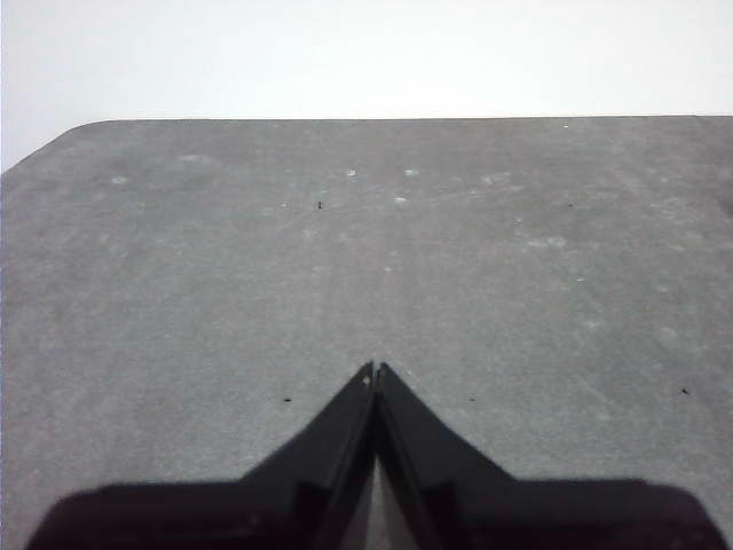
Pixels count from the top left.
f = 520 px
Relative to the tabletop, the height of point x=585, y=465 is 0.0 inches.
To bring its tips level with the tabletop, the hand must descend 4.4 inches.
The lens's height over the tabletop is 8.2 inches.
